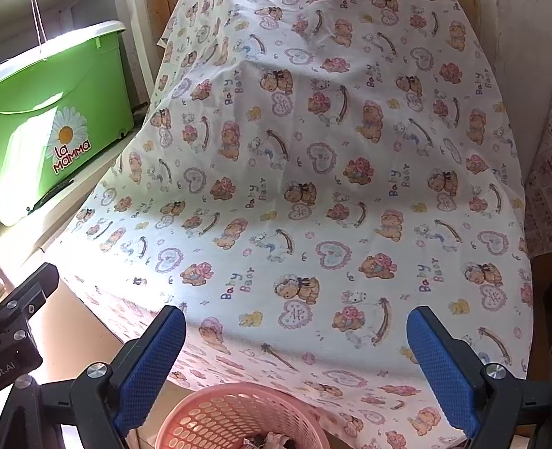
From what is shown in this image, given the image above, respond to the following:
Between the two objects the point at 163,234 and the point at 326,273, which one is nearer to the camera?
the point at 326,273

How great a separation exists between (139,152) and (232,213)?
0.598ft

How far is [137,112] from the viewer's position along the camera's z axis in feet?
2.12

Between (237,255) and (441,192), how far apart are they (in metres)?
0.24

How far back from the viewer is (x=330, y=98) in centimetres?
29.1

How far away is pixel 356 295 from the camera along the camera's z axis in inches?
9.06

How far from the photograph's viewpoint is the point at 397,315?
0.21 m

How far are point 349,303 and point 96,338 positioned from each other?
1.937 feet

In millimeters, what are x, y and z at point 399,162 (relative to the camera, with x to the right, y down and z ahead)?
(134, -68, 300)

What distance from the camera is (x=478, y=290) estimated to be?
0.20 m

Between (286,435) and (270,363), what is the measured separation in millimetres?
388

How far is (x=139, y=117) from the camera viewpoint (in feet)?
2.14

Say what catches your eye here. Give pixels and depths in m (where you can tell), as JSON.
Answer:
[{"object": "pink perforated waste basket", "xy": [201, 447], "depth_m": 0.392}, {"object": "bear-print cloth", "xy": [322, 171], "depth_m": 0.335}, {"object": "green bin", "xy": [36, 128]}]

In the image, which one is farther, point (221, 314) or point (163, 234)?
point (163, 234)

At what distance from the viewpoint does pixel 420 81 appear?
31.2 cm

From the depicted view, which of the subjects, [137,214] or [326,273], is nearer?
[326,273]

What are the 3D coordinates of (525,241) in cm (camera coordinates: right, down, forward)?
(25.3, 1.8, 22.5)

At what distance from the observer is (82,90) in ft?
1.53
